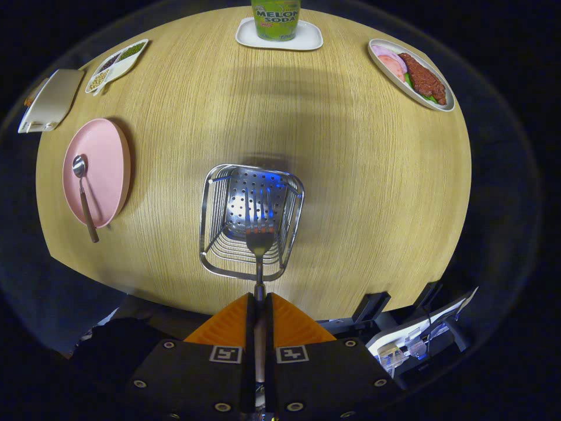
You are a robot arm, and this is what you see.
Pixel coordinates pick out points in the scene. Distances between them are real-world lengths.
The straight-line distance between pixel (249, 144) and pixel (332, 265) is 22 cm.
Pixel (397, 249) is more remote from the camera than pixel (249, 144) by 4 cm.
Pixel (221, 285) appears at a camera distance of 27 cm.
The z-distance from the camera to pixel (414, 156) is 22 cm.
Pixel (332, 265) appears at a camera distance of 26 cm.
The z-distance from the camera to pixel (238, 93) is 20 cm.
